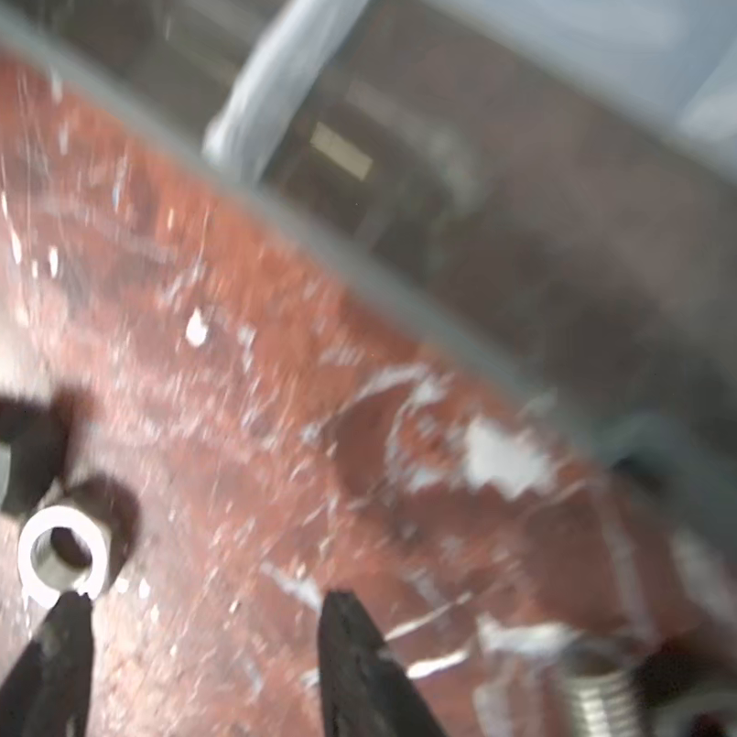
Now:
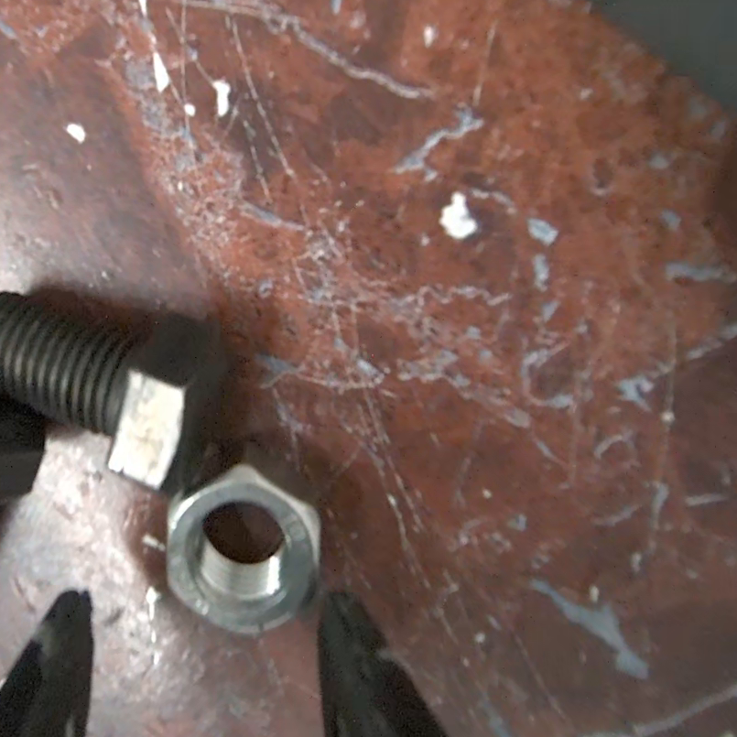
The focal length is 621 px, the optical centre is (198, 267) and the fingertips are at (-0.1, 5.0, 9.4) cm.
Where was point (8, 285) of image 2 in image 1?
out of view
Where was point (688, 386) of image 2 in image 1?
[340, 430]
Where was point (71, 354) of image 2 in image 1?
out of view
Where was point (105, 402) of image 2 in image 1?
out of view
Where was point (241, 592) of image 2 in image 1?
[76, 589]
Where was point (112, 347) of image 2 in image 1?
out of view
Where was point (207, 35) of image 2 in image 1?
[43, 226]
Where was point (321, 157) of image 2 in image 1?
[113, 295]
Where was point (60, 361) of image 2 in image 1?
out of view
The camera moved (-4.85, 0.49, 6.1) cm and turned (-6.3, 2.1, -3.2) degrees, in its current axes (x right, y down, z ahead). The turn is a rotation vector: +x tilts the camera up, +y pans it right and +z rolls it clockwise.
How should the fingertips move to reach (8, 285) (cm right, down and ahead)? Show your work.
Match in image 1: out of view, so can't triangulate
Depth ~ 11.2 cm
Right of the camera = (x - centre x) * depth / focal length = (8 - 198) * 11.2 / 621 = -3.4 cm
Down from the camera = (y - centre y) * depth / focal length = (285 - 267) * 11.2 / 621 = 0.3 cm
Offset = (right, down, depth) - fingertips = (-3.4, 0.3, 11.2) - (-0.1, 5.0, 9.4) = (-3.3, -4.7, 1.8) cm
If I closed now, would that point be between the fingertips? no
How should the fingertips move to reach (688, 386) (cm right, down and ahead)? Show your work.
Match in image 1: (340, 430)
Lens distortion: small
With the camera's turn undone = (340, 430) rotated by (6.3, -2.1, 3.2) degrees = (306, 365)
Disparity in x = 306 - 688 = -382 px
Pixels from centre = 306 - 198 = 108 px
Depth = (focal length * move right - pixels from centre * move ahead) / disparity = (621 * (-4.85) - 108 * 6.1) / (-382) = (-3011.85 - 658.8) / (-382) = -3670.65 / (-382) = 9.6 cm
Right of the camera = (x - centre x) * depth / focal length = (688 - 198) * 9.6 / 621 = 7.6 cm
Down from the camera = (y - centre y) * depth / focal length = (386 - 267) * 9.6 / 621 = 1.8 cm
Offset = (right, down, depth) - fingertips = (7.6, 1.8, 9.6) - (-0.1, 5.0, 9.4) = (7.7, -3.2, 0.2) cm
If I closed now, would that point be between the fingertips? no
